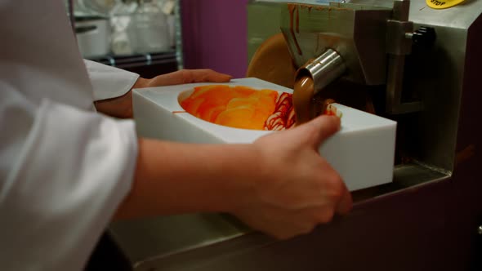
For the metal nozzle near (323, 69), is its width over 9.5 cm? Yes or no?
No.
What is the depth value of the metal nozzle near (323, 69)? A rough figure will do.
The camera is 106 cm from the metal nozzle near (323, 69).
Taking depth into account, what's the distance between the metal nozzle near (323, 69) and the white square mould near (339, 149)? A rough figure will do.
About 15 cm, straight-line.
